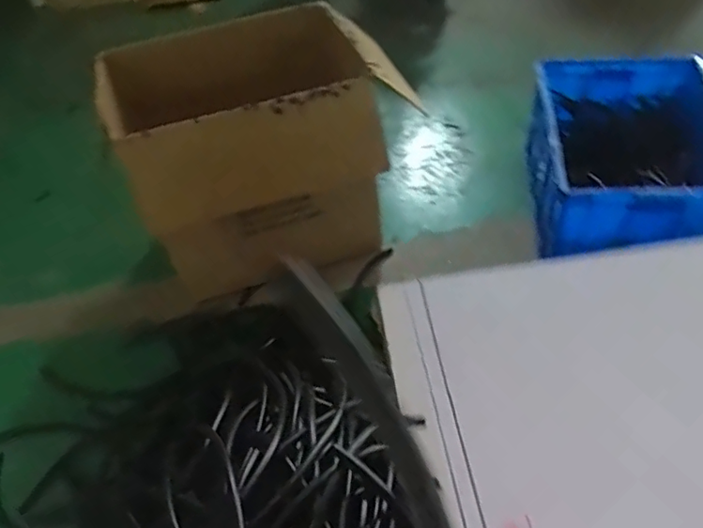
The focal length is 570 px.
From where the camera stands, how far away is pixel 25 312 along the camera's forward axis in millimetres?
1483

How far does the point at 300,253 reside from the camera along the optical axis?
137.9cm

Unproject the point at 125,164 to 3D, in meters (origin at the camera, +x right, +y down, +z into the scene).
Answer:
(-0.456, -0.199, 1.165)

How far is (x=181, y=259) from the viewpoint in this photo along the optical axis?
142.1cm

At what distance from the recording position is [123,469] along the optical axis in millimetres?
1157

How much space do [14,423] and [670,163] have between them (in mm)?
1652

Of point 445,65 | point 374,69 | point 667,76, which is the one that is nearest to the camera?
point 374,69

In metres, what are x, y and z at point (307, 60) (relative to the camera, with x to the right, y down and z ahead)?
(-0.114, -0.529, 1.510)

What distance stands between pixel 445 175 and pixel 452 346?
2.589ft

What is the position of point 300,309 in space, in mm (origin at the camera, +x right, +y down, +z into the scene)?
(-108, 98, 1217)

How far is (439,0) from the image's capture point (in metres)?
2.11

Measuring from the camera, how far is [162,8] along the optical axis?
226.1cm

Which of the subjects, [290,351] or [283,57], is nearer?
[290,351]

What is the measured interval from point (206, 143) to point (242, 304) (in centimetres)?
43.6

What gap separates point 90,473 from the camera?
1172 millimetres

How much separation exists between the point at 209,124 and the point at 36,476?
32.62 inches

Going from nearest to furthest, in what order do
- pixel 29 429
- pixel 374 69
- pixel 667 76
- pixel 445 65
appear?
1. pixel 374 69
2. pixel 29 429
3. pixel 667 76
4. pixel 445 65

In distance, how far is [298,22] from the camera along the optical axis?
4.630 ft

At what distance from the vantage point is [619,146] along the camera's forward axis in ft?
4.81

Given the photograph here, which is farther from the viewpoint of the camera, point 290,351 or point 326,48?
point 326,48

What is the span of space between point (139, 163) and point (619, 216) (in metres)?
0.99

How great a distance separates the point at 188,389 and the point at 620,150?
47.44 inches
